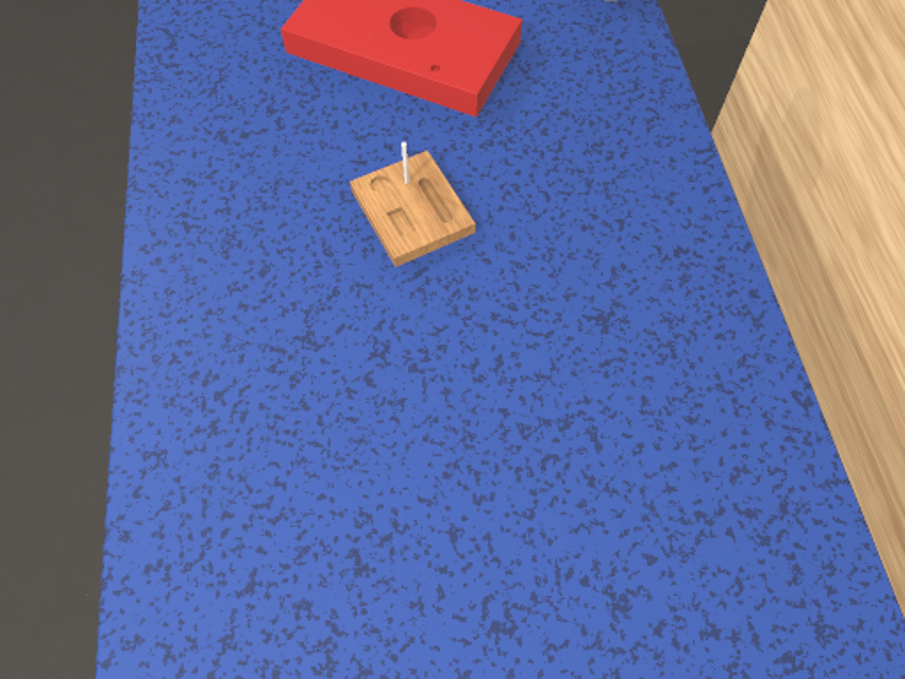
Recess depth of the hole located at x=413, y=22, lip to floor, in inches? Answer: 0.7 inches
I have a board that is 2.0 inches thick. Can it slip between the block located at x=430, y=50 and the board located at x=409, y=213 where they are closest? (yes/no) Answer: Yes
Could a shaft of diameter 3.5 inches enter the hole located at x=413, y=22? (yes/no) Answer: No
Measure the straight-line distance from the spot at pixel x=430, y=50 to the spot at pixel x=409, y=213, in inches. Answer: 7.5 inches
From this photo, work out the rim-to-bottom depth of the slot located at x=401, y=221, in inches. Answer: 0.2 inches
